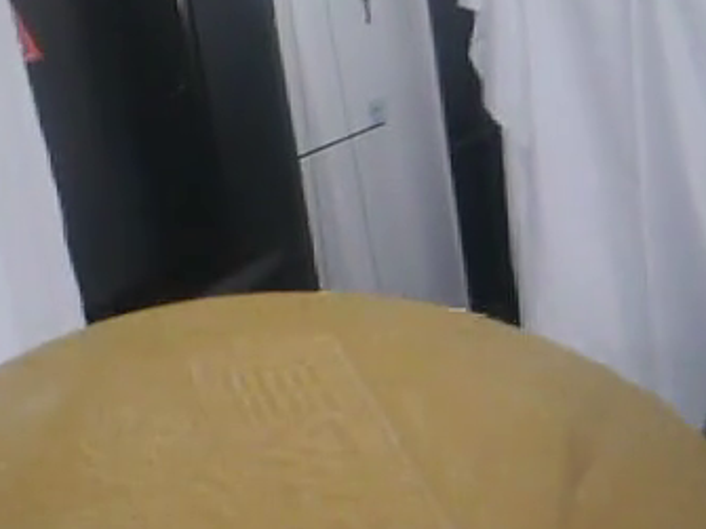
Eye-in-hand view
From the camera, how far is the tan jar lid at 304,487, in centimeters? 7.7 cm from the camera.
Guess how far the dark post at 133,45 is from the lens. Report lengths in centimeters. That's 153.1 cm.
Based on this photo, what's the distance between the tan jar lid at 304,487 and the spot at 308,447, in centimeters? Roughly 0.4 cm.
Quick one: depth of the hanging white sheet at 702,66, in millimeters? Roughly 1459 mm.
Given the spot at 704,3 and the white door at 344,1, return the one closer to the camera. The spot at 704,3.
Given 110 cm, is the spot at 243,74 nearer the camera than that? No.
